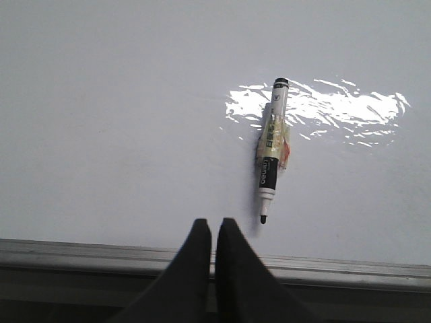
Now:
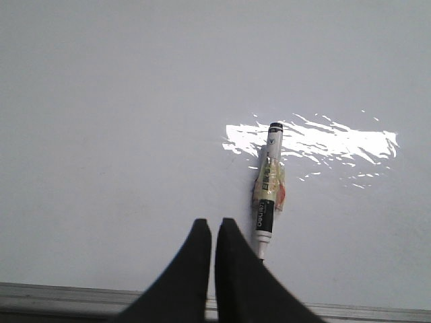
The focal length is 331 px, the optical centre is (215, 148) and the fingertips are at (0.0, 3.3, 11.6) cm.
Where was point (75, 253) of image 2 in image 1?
[77, 210]
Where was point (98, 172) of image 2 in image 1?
[97, 130]
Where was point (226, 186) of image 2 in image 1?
[229, 144]
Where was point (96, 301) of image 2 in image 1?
[100, 256]
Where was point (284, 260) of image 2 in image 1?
[287, 216]
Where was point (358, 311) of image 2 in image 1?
[361, 266]
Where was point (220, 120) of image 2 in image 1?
[222, 77]
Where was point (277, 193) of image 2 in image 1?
[281, 150]
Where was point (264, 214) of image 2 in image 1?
[267, 171]
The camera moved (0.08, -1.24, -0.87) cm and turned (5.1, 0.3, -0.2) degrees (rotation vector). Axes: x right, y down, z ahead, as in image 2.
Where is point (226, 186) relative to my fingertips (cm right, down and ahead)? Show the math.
Match in image 1: (229, 144)
Lens distortion: small
Without the rotation = (229, 144) rotated by (-5.1, -0.3, 0.2) degrees = (227, 174)
Shift in y = 174 - 186 = -12 px
Pixels from centre = 174 - 148 = 26 px
Depth = (focal length · move down - pixels from centre · move ahead) / shift = (331 · (-1.24) - 26 · (-0.87)) / (-12) = (-410.44 - (-22.62)) / (-12) = -387.82 / (-12) = 32.3 cm
Right of the camera = (x - centre x) · depth / focal length = (226 - 215) · 32.3 / 331 = 1.1 cm
Down from the camera = (y - centre y) · depth / focal length = (186 - 148) · 32.3 / 331 = 3.7 cm
Offset = (right, down, depth) - fingertips = (1.1, 3.7, 32.3) - (0.0, 3.3, 11.6) = (1.1, 0.4, 20.7) cm
Would the fingertips close on that exact spot? no
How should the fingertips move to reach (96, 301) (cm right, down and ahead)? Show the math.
Match in image 1: (100, 256)
Lens distortion: small, but the shift is too small to rely on once the turn is undone
Depth ≈ 27.2 cm
Right of the camera ≈ -9.7 cm
Down from the camera ≈ 12.4 cm
Offset = (right, down, depth) - fingertips = (-9.7, 12.4, 27.2) - (0.0, 3.3, 11.6) = (-9.7, 9.1, 15.6) cm
Would the fingertips close on that exact spot? no
